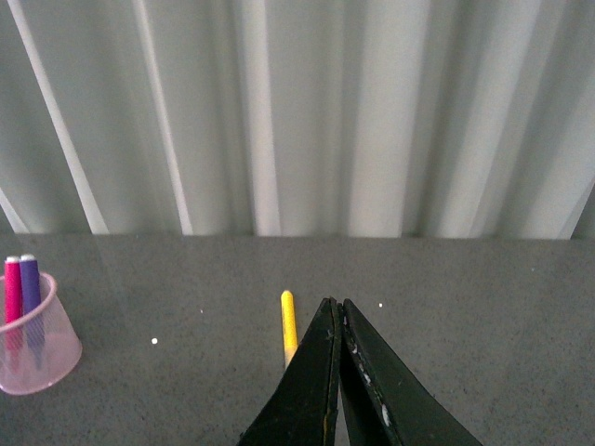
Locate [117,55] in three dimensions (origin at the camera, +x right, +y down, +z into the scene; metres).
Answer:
(-0.257, -0.246, 0.523)

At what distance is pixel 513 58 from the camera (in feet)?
1.598

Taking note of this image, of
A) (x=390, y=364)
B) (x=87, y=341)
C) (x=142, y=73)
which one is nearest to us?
(x=390, y=364)

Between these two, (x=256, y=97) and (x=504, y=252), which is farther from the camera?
(x=504, y=252)

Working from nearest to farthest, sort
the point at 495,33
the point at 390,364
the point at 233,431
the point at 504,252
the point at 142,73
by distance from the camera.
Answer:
the point at 390,364 → the point at 233,431 → the point at 495,33 → the point at 142,73 → the point at 504,252

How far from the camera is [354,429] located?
7.9 cm

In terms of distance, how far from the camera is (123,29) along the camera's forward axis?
0.500 m

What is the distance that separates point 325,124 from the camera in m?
0.575

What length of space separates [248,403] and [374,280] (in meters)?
0.254

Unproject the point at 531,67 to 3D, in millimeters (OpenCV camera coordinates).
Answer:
(323, -222, 507)

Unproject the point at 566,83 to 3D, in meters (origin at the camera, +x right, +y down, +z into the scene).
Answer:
(0.384, -0.207, 0.524)

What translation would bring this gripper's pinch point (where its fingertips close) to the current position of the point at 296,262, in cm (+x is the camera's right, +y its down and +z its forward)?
(-1.1, 3.2, 48.1)

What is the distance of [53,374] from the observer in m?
0.394

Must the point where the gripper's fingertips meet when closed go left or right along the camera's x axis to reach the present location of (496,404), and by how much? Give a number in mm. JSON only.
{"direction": "right", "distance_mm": 195}

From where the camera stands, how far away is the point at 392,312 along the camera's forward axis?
483 millimetres

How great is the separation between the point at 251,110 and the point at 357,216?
0.822 ft

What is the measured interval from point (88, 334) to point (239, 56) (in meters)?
0.416

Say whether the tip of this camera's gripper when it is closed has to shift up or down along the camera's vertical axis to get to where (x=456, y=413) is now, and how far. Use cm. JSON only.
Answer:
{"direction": "down", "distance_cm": 16.2}

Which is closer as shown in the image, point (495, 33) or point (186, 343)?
point (186, 343)

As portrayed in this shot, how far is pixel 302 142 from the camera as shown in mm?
573

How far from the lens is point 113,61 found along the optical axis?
1.732 ft

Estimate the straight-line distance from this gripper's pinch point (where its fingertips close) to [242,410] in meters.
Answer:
0.320

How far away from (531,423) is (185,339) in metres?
0.379

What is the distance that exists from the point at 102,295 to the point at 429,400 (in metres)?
0.548

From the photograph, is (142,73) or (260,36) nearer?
(260,36)

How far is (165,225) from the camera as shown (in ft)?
2.263

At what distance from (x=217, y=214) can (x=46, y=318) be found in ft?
1.085
